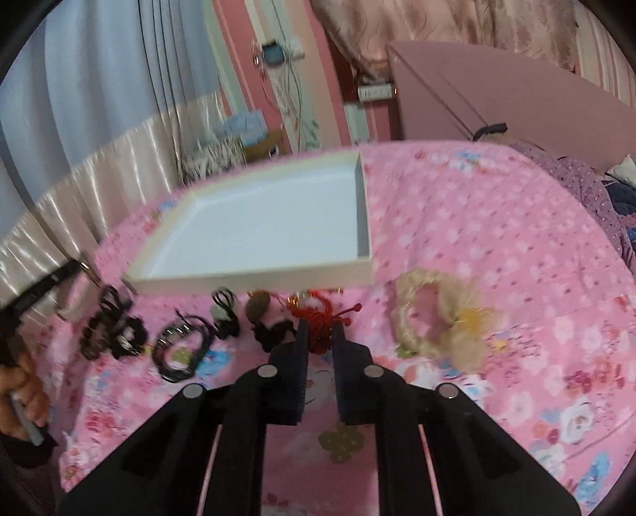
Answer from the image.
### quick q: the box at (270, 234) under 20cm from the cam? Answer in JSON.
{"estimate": false}

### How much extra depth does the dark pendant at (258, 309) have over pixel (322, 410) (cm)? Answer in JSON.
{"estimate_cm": 6.7}

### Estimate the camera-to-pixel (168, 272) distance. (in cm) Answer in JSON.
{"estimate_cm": 29.7}

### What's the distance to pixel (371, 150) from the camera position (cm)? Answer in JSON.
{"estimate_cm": 41.5}

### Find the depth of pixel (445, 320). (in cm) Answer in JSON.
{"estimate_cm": 14.4}

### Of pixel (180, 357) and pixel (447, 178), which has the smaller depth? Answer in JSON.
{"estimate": "pixel (180, 357)"}

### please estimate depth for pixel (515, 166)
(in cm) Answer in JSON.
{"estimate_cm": 29.2}

